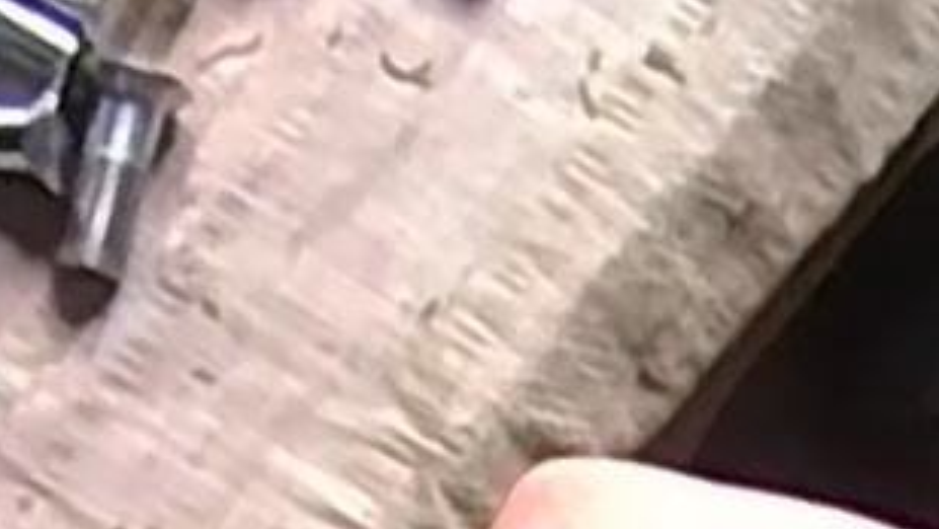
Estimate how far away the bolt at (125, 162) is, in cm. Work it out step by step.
Edges: (141, 64), (97, 287)
Physical span: about 3.7 cm
Span in pixels = sqrt((141 - 97)^2 + (287 - 64)^2) = 227 px
Focal length: about 2390 px
Distance from the camera = focal length * physical span / span in pixels = 2390 * 3.7 / 227 = 39.0 cm
